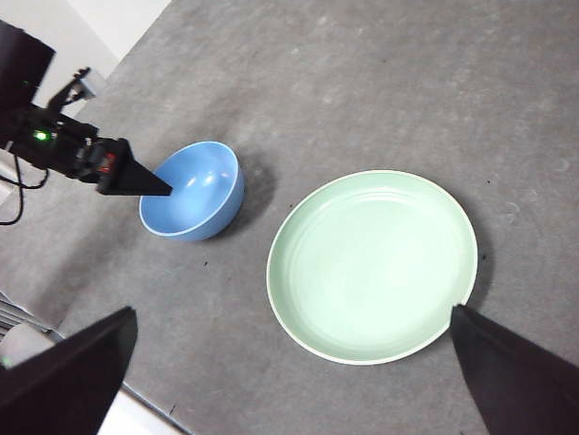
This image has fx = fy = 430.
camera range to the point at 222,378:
417 millimetres
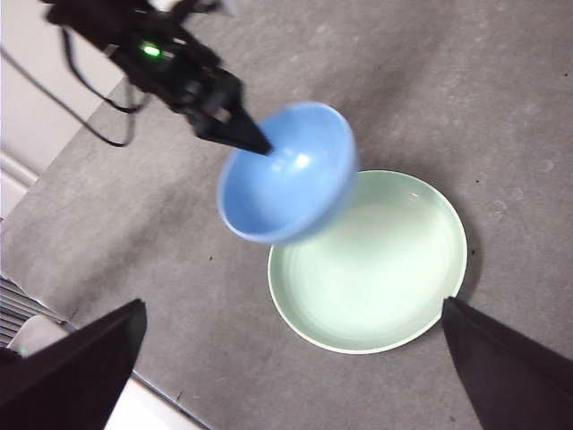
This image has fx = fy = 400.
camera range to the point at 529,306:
342 millimetres
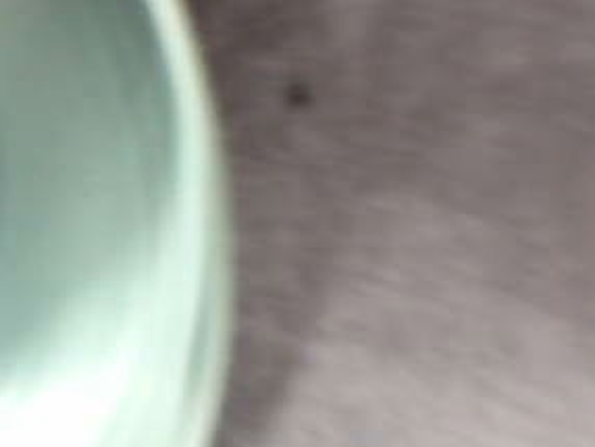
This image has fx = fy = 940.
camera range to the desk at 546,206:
148 millimetres
